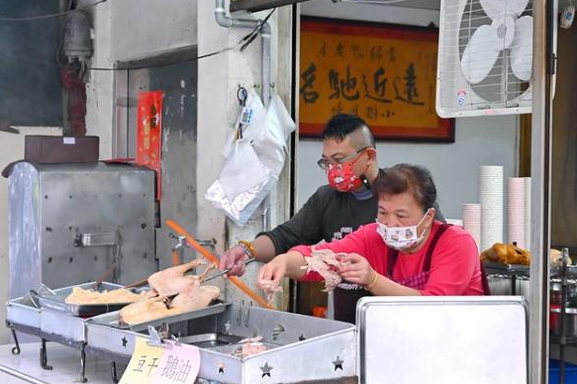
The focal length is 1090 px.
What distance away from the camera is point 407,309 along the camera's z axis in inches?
119

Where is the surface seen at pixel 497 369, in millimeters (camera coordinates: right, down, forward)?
(589, 502, 3044)

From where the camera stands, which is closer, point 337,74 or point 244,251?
point 244,251

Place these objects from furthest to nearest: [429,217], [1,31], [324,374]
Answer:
[1,31] → [429,217] → [324,374]

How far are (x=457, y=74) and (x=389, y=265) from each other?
0.72 meters

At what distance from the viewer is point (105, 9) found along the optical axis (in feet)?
23.8

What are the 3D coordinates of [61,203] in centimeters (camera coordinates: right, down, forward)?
(-110, 6, 539)

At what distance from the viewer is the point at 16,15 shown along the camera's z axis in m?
7.58

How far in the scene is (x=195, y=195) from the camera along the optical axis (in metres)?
6.40

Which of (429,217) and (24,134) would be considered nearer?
(429,217)

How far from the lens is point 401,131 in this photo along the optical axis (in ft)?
26.0

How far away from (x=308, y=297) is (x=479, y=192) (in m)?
2.17

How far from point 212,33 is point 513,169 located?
3623 millimetres

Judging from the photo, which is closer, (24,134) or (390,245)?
(390,245)

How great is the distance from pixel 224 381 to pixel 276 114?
9.13 feet

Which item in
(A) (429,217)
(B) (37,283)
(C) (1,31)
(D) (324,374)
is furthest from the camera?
(C) (1,31)

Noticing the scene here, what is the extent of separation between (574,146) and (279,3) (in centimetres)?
420

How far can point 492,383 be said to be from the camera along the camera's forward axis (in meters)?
3.04

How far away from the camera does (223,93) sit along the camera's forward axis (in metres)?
5.56

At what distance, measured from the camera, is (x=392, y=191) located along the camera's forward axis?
3461 millimetres

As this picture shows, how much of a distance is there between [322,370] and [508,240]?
14.6 feet

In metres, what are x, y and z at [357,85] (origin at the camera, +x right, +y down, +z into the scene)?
(0.49, -0.75, 7.69)

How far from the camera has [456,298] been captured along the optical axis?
307cm
